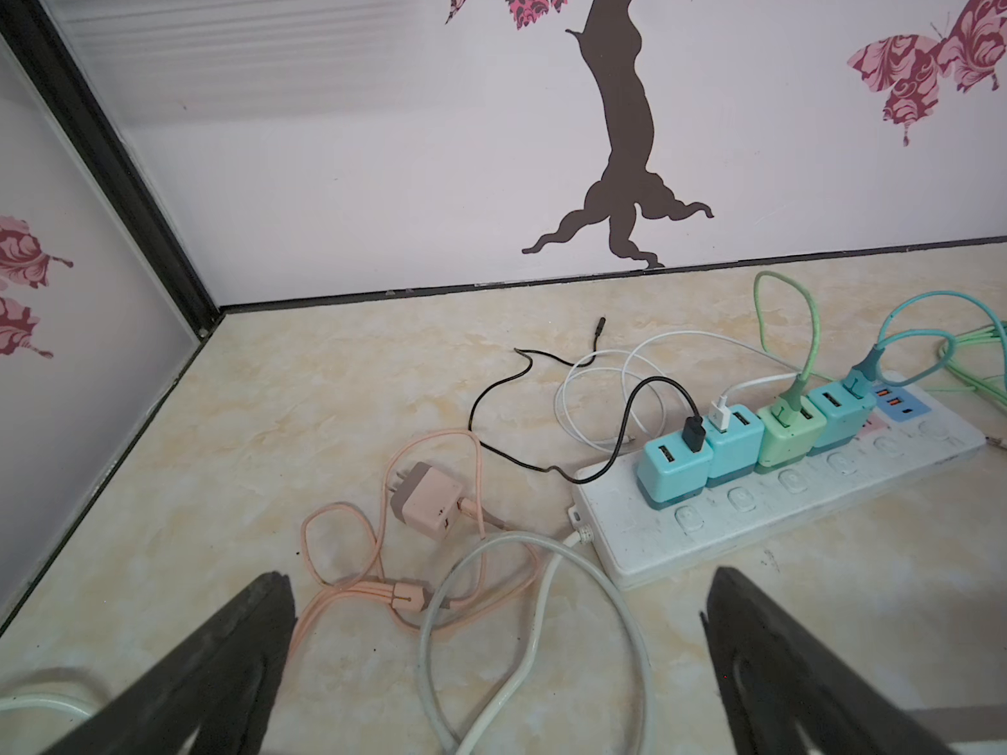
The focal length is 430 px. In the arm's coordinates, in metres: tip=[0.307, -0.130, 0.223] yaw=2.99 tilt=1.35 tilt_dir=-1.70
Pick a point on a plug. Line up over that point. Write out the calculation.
Plug: pixel (424, 499)
Where the gripper would land: below the image
Offset right in the image ≈ -0.065 m
Offset up in the image ≈ 0.148 m
Image right, in the arm's axes = (cos(yaw), sin(yaw)) = (cos(2.99), sin(2.99)) = (-0.989, 0.151)
Image up, in the arm's axes = (-sin(yaw), cos(yaw)) = (-0.151, -0.989)
Move = offset right × image right + offset up × image up = -0.065 × (-0.989, 0.151) + 0.148 × (-0.151, -0.989) = (0.042, -0.156) m
Goal = tip + move = (0.307, -0.130) + (0.042, -0.156) = (0.349, -0.286) m
Distance to move = √(0.042² + (-0.156)²) = 0.162 m
Lined up before the move (within 0.02 m)? 0.162 ≥ 0.02, so no
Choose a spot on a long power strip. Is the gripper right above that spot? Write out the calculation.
Long power strip: pixel (912, 437)
Where the gripper would land: below the image
Offset right in the image ≈ 0.307 m
Offset up in the image ≈ 0.168 m
Image right, in the arm's axes = (cos(yaw), sin(yaw)) = (cos(2.99), sin(2.99)) = (-0.989, 0.151)
Image up, in the arm's axes = (-sin(yaw), cos(yaw)) = (-0.151, -0.989)
Move = offset right × image right + offset up × image up = 0.307 × (-0.989, 0.151) + 0.168 × (-0.151, -0.989) = (-0.329, -0.120) m
Goal = tip + move = (0.307, -0.130) + (-0.329, -0.120) = (-0.022, -0.250) m
Distance to move = √((-0.329)² + (-0.120)²) = 0.350 m
Lined up (within 0.02 m)? 0.350 ≥ 0.02, so no
